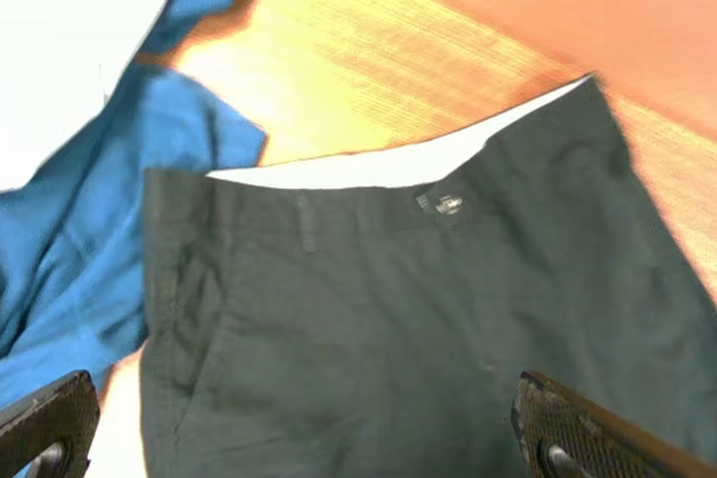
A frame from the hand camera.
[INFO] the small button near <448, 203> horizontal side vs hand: right
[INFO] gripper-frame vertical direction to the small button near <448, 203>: down
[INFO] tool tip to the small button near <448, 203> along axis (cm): 27.4
